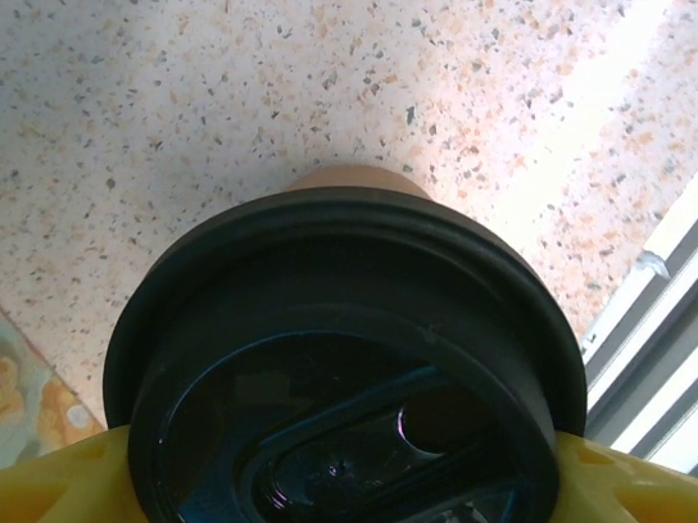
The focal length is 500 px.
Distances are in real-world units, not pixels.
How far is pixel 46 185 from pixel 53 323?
0.203 feet

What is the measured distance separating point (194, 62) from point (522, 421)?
0.488 ft

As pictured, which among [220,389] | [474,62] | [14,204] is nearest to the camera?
[220,389]

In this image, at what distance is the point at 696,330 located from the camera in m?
0.197

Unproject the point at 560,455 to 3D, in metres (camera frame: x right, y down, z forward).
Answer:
(0.034, 0.031, 0.080)

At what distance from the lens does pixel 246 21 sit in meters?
0.158

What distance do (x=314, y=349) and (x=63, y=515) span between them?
39 mm

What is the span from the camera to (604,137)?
6.57 inches

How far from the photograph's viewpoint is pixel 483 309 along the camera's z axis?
0.252ft

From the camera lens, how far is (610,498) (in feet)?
0.217

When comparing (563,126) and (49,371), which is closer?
(563,126)

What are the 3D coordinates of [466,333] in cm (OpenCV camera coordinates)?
(1.6, 1.0, 6.9)

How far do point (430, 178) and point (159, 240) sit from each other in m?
0.104

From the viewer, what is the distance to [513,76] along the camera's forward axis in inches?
6.33

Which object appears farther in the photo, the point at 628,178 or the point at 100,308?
the point at 100,308

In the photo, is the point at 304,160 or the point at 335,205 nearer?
the point at 335,205

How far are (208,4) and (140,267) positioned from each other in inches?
3.89

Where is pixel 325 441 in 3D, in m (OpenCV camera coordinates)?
(-0.004, 0.029, 0.080)

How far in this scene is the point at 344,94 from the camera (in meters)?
0.166

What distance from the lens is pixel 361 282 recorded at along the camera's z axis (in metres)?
0.070

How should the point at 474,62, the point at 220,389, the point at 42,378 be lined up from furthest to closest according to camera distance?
the point at 42,378, the point at 474,62, the point at 220,389

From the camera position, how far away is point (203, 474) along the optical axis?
0.080 meters

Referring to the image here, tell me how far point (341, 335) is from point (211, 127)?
124 mm
